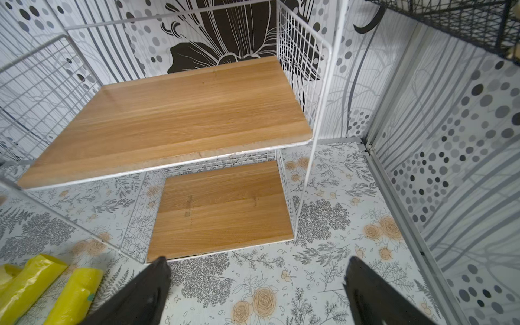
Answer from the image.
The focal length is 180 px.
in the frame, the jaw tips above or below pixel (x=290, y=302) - above
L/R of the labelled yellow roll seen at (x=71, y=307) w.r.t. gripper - left
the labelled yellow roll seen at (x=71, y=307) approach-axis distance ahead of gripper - 9.7 cm
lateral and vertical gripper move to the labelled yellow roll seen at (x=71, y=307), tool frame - left: 29.6 cm and down: 23.2 cm
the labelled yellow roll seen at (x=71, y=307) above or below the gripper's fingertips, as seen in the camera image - below
